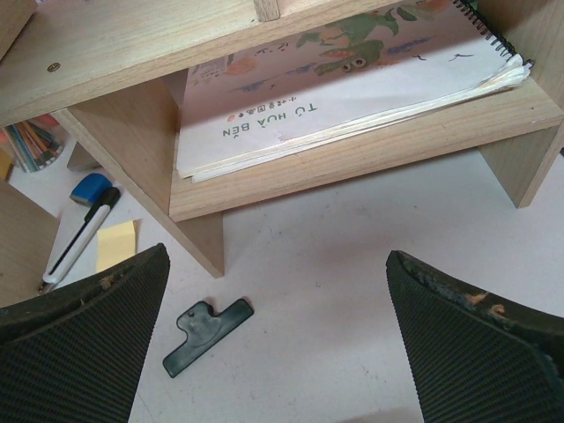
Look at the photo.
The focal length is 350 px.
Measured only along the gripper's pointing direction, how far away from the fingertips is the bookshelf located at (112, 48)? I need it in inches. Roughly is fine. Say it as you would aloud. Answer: Five inches
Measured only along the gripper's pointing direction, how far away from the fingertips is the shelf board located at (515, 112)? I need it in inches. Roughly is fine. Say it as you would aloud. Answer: Six inches
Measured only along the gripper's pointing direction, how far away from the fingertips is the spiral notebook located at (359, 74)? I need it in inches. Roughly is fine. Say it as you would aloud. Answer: Eight inches
